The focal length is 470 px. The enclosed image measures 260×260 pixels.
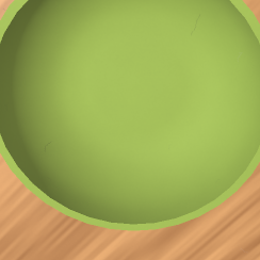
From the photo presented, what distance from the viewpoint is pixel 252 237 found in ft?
0.704

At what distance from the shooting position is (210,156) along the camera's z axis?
18.7cm

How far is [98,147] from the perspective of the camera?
19.6 centimetres

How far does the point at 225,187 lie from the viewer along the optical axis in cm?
17.5

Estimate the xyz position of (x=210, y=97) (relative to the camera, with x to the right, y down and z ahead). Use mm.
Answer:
(32, -13, 185)

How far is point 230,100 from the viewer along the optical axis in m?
0.180

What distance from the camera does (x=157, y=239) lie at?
8.58 inches

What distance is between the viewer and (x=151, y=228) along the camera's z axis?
0.597 feet

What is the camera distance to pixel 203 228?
21.4 centimetres
